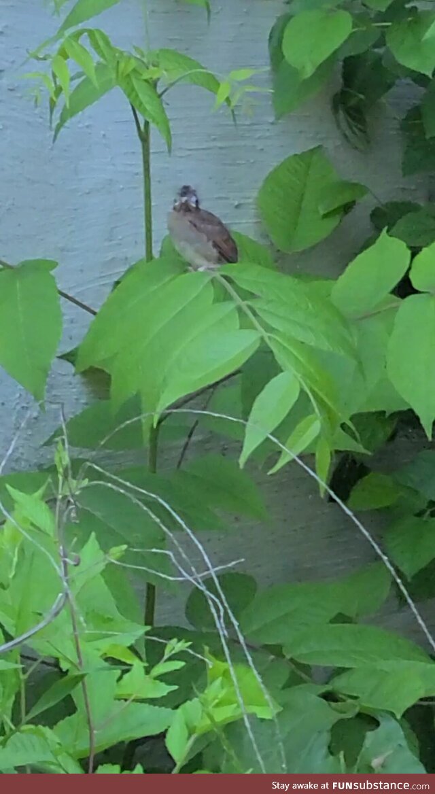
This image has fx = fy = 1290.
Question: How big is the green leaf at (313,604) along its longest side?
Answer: ~17 cm

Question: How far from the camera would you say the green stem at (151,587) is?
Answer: ~151 cm

